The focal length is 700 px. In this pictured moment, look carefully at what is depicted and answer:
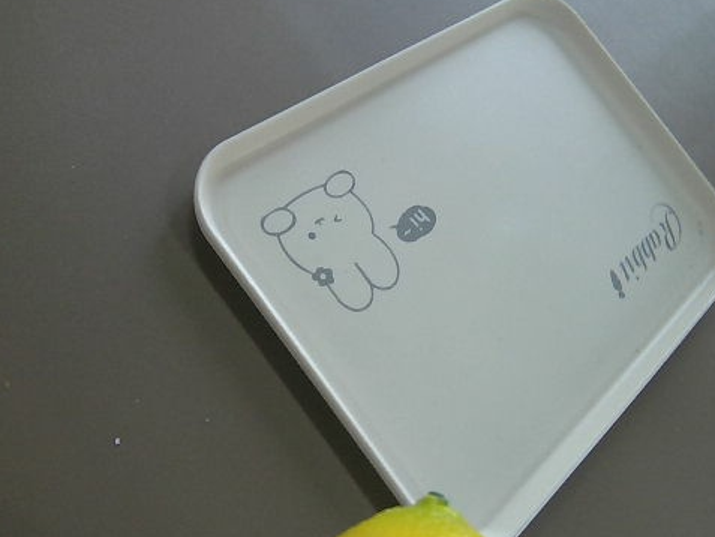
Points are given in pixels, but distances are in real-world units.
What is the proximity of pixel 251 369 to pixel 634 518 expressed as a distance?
0.21 m

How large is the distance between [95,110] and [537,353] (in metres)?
0.24

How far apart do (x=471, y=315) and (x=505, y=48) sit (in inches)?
7.35

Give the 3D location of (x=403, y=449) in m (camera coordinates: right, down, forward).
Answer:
(0.021, 0.082, 0.311)

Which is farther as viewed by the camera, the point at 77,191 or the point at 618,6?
the point at 618,6

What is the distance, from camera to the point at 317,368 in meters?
0.30

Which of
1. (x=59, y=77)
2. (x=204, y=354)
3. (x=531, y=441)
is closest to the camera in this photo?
(x=204, y=354)

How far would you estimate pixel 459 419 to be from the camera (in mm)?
329

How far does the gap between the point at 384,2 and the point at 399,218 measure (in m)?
0.14

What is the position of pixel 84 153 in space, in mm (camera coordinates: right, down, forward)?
(-118, -50, 304)

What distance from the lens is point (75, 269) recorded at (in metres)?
0.28

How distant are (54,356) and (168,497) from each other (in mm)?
70

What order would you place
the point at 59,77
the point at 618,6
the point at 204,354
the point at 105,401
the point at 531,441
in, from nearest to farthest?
the point at 105,401
the point at 204,354
the point at 59,77
the point at 531,441
the point at 618,6

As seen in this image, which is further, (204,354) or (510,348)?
(510,348)

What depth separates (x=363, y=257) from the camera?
34.2 centimetres

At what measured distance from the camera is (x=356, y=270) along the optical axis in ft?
1.11

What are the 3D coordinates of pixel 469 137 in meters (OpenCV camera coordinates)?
(0.064, -0.074, 0.402)

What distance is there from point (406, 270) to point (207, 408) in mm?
122

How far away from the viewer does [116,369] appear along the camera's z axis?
0.28 metres

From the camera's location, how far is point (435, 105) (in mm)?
401

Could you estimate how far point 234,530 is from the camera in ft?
0.89

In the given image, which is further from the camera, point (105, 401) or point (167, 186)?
point (167, 186)

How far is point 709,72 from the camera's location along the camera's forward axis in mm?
532
